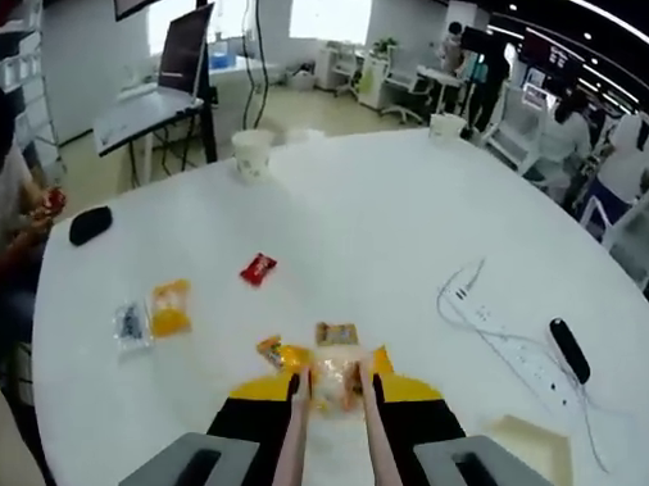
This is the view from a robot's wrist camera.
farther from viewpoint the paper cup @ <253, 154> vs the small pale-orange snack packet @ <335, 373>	The paper cup
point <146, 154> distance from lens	153.2 centimeters
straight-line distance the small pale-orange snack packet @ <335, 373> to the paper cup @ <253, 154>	40.2 centimeters
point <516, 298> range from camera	33.5 centimeters
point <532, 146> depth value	126.2 centimeters
